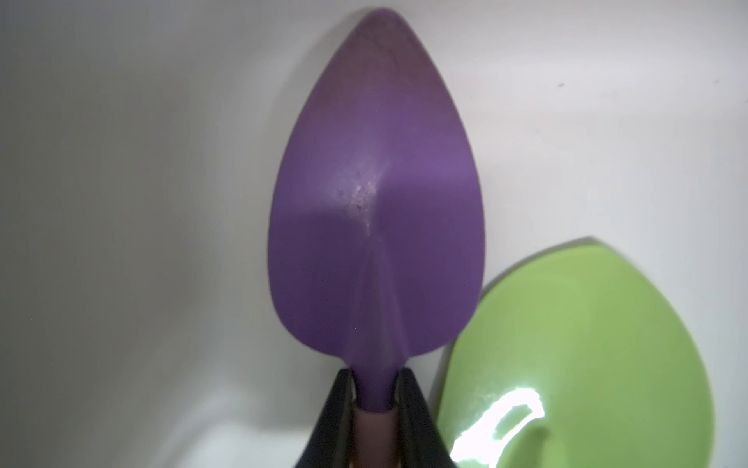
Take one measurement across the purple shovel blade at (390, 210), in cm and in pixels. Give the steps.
Real size ≈ 6.8 cm
Edge pixels: (272, 204), (482, 216)
Size in pixels = √((482 - 272)² + (216 - 204)²) = 210 px
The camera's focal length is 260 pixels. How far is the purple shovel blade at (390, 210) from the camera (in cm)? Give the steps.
Distance from the camera = focal length × real size / size in pixels = 260 × 6.8 / 210 = 8.4 cm
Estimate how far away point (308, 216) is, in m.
0.083
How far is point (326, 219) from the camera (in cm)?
8.2
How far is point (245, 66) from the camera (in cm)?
9.1
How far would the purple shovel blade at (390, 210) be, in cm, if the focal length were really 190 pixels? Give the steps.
Distance from the camera = focal length × real size / size in pixels = 190 × 6.8 / 210 = 6.2 cm
